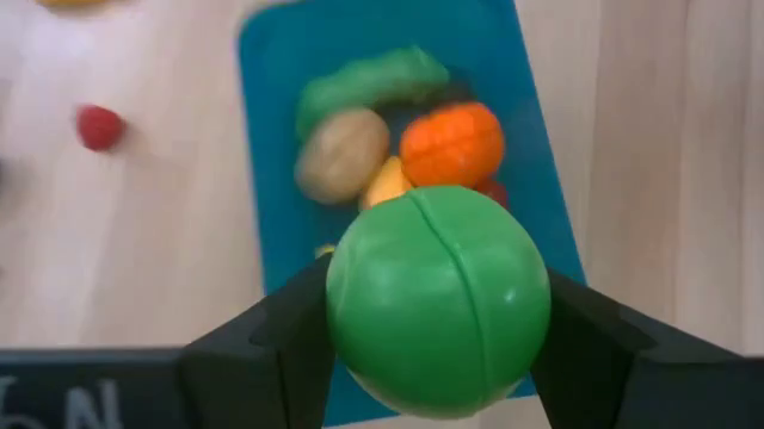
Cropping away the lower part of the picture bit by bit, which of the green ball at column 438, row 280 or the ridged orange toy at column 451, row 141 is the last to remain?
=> The ridged orange toy.
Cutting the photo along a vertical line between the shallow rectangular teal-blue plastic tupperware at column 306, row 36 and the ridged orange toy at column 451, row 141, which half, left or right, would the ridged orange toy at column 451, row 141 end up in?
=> Right.
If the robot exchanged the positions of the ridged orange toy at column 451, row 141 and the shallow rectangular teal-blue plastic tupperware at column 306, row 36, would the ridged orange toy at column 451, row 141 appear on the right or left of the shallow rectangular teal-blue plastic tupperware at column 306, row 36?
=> Left.
